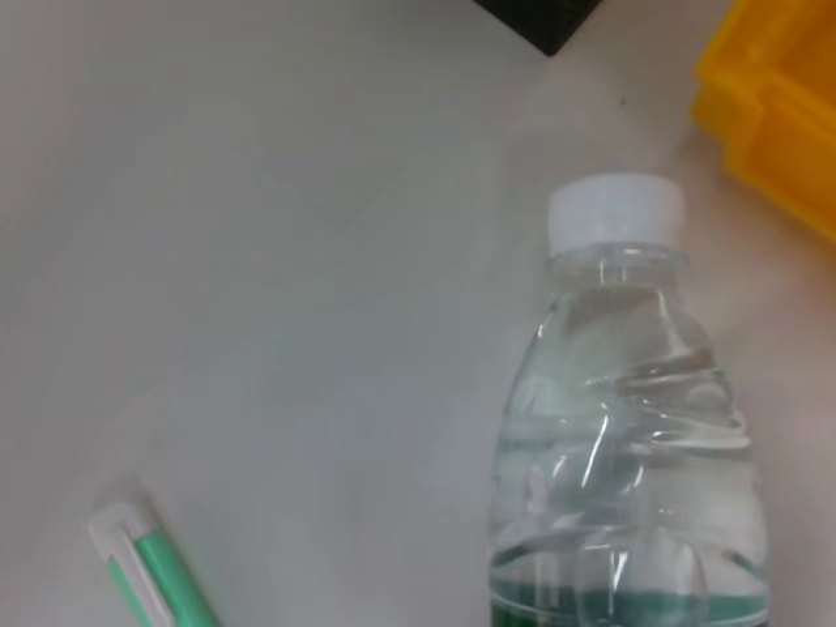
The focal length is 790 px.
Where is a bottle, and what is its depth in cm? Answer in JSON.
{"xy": [581, 529], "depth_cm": 18.2}
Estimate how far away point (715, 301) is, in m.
0.214
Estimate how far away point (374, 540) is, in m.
0.214
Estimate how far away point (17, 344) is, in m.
0.234
